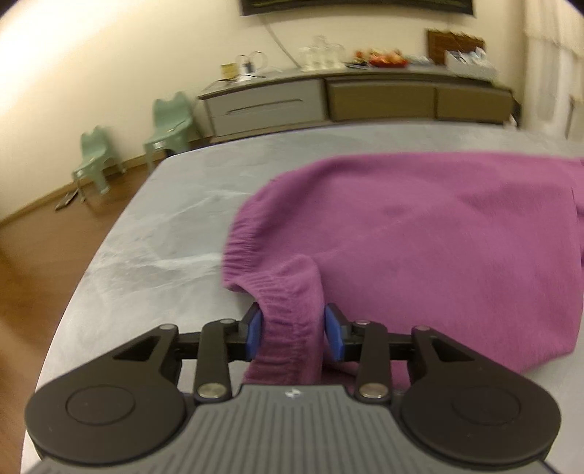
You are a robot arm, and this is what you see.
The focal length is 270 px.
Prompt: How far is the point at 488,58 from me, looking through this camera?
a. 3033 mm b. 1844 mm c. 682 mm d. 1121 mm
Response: d

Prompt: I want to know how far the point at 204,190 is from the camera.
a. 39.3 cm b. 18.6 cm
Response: a

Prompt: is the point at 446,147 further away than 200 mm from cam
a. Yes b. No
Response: a

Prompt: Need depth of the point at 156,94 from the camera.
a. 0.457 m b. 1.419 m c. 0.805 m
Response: b

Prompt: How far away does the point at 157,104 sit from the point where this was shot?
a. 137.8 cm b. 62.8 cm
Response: a

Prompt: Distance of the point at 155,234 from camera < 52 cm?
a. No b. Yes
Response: b

